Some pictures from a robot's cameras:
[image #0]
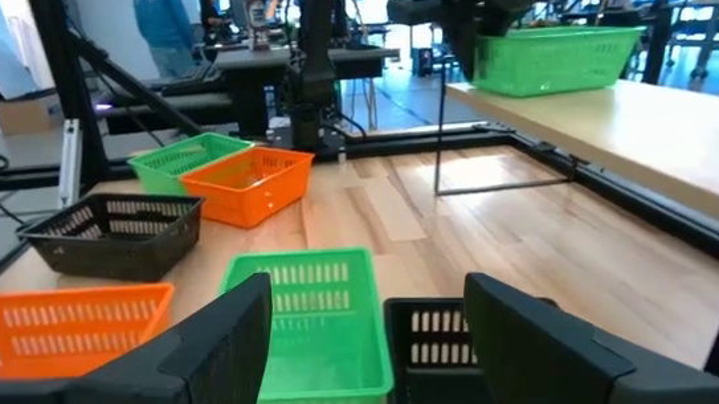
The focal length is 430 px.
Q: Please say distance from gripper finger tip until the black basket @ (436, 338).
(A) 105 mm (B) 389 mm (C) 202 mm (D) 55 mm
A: C
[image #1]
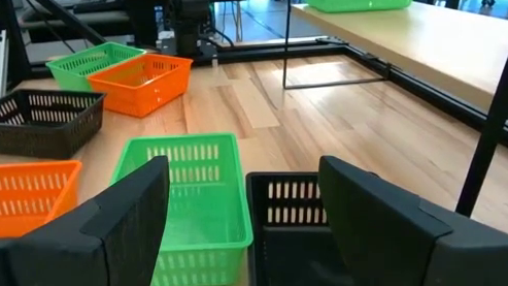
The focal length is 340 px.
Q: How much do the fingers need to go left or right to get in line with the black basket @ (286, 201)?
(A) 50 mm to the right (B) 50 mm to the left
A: A
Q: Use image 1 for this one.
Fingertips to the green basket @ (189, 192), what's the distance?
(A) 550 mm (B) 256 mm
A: B
